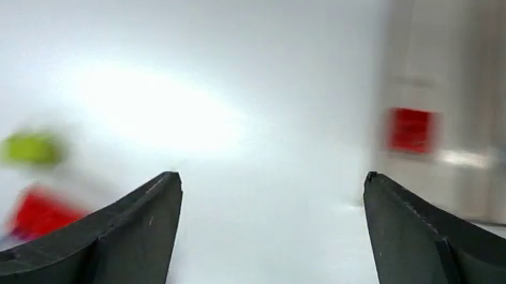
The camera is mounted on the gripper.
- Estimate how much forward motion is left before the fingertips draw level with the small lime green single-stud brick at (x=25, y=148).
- Around 4.6 inches.
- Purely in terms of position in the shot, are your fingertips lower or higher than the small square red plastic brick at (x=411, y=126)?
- Lower.
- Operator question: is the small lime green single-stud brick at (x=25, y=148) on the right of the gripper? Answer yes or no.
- No.
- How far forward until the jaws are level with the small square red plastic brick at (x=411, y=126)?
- Around 5.0 inches.
